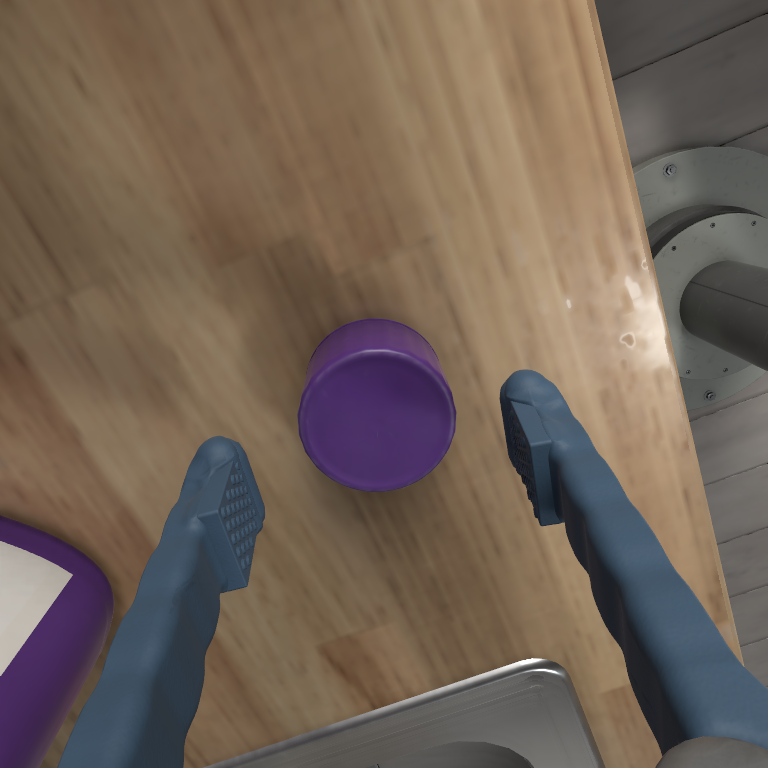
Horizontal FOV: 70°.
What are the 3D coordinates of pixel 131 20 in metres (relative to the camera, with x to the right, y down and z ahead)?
(-0.083, -0.120, 0.182)

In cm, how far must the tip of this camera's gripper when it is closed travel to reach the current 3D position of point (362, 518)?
9.0

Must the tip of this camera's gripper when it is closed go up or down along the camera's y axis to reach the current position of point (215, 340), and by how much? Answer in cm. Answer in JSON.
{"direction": "up", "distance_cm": 3.9}

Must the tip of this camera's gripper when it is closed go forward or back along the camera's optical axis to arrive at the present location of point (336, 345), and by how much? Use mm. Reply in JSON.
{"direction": "forward", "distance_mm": 25}

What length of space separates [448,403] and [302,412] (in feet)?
0.17

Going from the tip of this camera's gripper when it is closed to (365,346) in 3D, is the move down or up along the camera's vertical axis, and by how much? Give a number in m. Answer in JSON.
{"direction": "up", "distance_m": 0.034}

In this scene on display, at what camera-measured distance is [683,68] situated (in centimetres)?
101.0

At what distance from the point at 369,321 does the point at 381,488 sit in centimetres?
6.5

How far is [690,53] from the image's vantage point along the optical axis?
3.288 ft

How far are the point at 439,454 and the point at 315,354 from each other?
6.2 centimetres

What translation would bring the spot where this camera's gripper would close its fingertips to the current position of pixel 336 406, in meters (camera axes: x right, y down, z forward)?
(-0.015, -0.014, 0.016)

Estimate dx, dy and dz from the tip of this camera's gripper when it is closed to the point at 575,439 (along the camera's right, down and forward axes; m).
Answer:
(0.049, -0.008, -0.040)

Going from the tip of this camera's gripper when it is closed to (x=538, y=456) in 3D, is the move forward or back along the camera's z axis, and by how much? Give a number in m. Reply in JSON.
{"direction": "back", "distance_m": 0.039}

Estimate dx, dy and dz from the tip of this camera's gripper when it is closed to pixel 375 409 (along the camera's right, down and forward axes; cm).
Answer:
(-0.1, -1.3, 1.7)

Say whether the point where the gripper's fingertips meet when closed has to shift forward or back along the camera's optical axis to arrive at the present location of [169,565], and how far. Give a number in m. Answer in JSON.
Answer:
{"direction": "back", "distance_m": 0.052}

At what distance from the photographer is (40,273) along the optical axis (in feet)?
0.69

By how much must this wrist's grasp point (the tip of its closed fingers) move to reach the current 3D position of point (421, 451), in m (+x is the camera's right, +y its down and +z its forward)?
(0.015, 0.003, 0.024)

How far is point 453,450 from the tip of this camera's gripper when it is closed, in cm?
7.7

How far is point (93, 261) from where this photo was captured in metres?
0.21

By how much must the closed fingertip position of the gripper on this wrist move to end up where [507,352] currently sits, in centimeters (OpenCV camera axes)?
(5.3, -3.5, 5.3)
